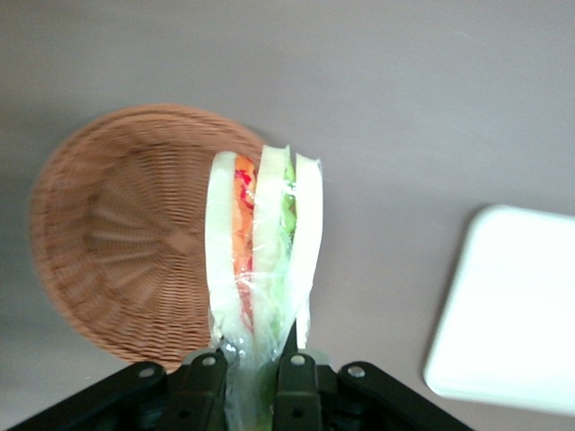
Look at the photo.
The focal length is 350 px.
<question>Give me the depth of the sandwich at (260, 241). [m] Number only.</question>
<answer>0.14</answer>
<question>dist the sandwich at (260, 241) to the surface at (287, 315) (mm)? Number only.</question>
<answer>29</answer>
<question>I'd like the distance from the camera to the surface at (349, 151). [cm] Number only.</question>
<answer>39</answer>
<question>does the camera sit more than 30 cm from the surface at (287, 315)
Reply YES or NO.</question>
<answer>NO.</answer>
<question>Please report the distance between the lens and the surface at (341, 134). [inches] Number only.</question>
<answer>15</answer>
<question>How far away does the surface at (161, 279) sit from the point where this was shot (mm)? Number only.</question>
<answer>415</answer>
